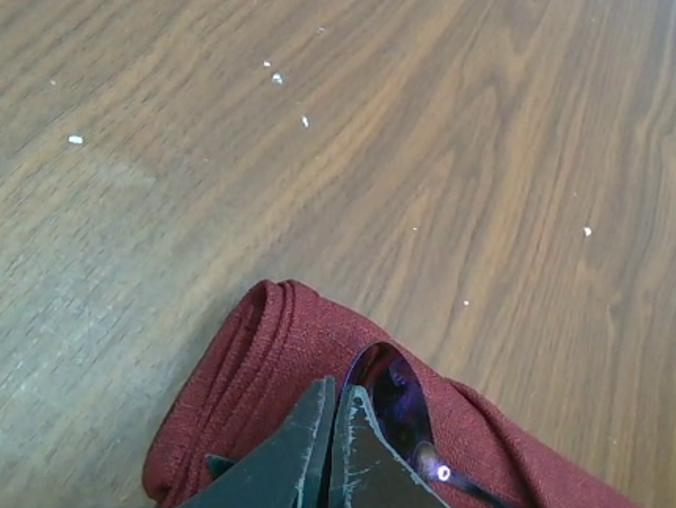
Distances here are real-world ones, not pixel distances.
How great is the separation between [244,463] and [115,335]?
98 millimetres

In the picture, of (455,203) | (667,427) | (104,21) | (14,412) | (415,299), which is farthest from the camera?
(667,427)

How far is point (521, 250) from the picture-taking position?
284 mm

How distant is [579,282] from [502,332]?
0.220 ft

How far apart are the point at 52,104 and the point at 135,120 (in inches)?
0.97

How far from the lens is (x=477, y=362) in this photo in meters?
0.245

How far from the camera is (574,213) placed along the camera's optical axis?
317 millimetres

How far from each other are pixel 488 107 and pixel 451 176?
0.055m

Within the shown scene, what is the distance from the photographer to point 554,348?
0.892 feet

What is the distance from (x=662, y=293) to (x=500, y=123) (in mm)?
136

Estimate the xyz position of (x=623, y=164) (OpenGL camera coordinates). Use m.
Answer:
(0.171, 0.054, -0.361)

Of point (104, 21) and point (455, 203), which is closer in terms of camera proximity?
point (104, 21)

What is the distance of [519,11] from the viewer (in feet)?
1.177

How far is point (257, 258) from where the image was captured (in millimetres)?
211

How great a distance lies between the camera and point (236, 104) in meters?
0.230

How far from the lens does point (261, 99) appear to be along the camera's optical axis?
0.777ft

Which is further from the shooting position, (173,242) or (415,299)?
(415,299)

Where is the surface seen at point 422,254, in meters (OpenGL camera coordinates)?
(0.035, 0.000, -0.251)

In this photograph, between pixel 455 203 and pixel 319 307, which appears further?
pixel 455 203

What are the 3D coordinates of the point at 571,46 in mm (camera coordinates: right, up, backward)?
(144, 127, -377)

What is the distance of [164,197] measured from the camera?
0.202 m

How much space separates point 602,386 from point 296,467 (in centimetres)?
23.3

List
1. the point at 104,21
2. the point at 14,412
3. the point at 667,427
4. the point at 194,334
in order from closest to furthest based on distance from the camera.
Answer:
the point at 14,412, the point at 194,334, the point at 104,21, the point at 667,427
